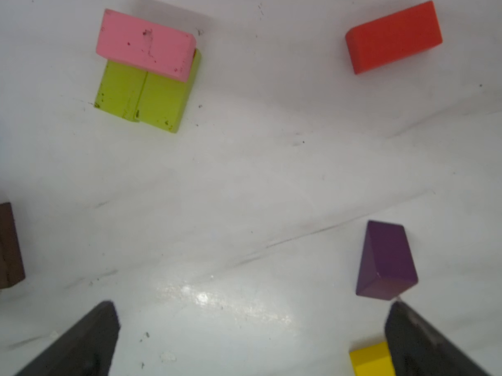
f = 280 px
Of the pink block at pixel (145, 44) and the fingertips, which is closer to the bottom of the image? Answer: The fingertips
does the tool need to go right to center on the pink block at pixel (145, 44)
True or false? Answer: False
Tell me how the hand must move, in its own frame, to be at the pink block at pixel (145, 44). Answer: Left: 6.7 cm / up: 6.9 cm / forward: 13.7 cm
